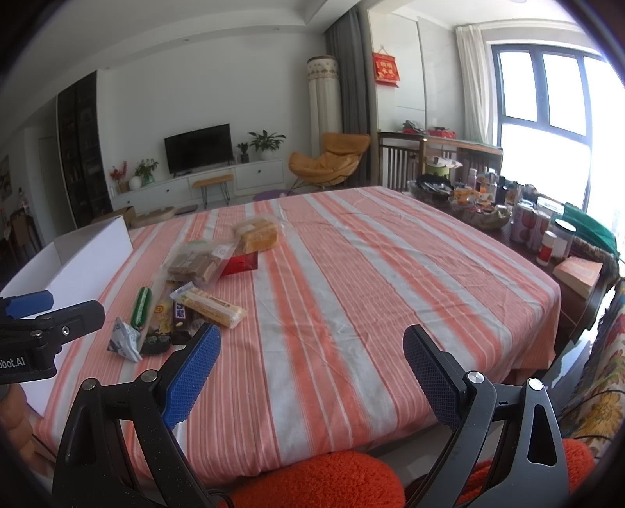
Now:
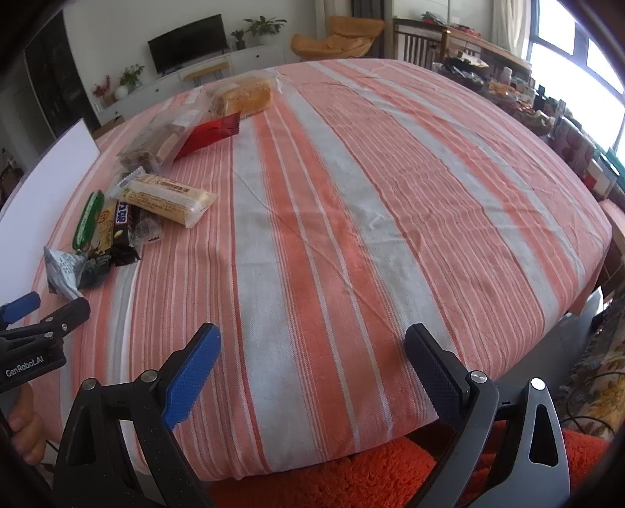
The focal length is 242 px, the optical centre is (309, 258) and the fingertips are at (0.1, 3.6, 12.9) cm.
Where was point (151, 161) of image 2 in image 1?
[196, 278]
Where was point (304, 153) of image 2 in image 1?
[300, 286]
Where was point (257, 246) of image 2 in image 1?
[274, 342]
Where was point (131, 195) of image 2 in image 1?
[188, 301]
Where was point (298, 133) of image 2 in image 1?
[296, 270]
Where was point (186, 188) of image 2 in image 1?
[228, 304]
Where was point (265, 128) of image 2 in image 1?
[273, 265]
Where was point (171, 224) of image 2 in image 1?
[217, 325]
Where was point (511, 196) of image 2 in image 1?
[441, 299]
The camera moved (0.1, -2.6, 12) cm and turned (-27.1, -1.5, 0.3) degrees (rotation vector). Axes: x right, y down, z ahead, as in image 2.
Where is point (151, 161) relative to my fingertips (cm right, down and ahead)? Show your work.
Match in image 1: (196, 278)
Lens distortion: too large to triangulate
Estimated depth ≈ 18.5 cm
Right of the camera ≈ -15.4 cm
Down from the camera ≈ -9.5 cm
From the fingertips = (right, down, depth) - fingertips = (-15.4, -9.5, 18.5) - (0.1, 3.6, 12.9) = (-15.5, -13.1, 5.6) cm
Is that point where the fingertips would close? no
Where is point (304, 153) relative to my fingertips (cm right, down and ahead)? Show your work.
Match in image 1: (300, 286)
Lens distortion: too large to triangulate
Estimated depth ≈ 20.6 cm
Right of the camera ≈ -0.4 cm
Down from the camera ≈ -9.6 cm
From the fingertips = (right, down, depth) - fingertips = (-0.4, -9.6, 20.6) - (0.1, 3.6, 12.9) = (-0.5, -13.2, 7.7) cm
Is that point where the fingertips would close? no
